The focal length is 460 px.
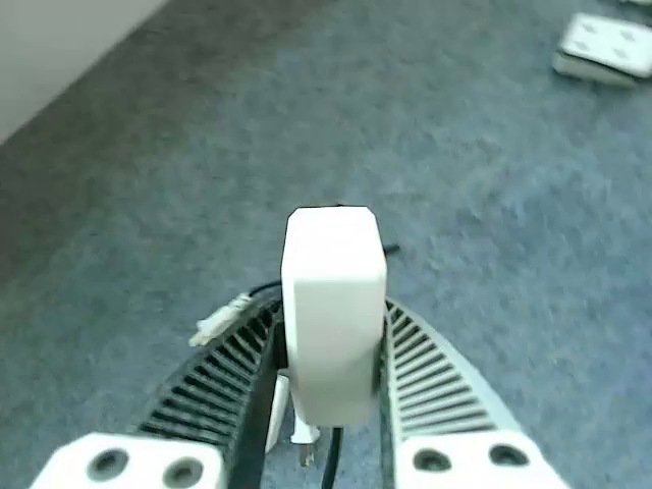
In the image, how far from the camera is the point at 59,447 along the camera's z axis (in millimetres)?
369

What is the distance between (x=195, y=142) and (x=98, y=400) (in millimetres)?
215

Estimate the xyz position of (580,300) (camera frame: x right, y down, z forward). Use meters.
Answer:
(0.151, 0.032, 0.274)

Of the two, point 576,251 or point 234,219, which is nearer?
point 576,251

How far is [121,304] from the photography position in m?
0.36

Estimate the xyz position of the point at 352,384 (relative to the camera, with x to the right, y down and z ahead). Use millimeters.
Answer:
(7, 37, 122)

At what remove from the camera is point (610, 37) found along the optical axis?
0.864 ft

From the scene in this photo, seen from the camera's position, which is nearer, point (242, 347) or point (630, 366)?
point (242, 347)

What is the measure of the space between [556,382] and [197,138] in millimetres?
297

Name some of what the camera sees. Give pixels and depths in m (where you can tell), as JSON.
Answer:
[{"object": "white outlet socket block", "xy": [333, 306], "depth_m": 0.108}, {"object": "white two-prong plug", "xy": [217, 324]}]

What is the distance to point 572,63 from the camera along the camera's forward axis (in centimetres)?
27.9

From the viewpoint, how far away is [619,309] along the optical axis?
0.881ft

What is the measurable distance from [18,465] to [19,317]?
12.2cm

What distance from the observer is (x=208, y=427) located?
85 millimetres

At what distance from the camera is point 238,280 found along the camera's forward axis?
0.34m

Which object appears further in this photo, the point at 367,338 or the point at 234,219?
the point at 234,219

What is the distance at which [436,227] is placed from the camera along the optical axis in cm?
29.9

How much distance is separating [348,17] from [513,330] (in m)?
0.24
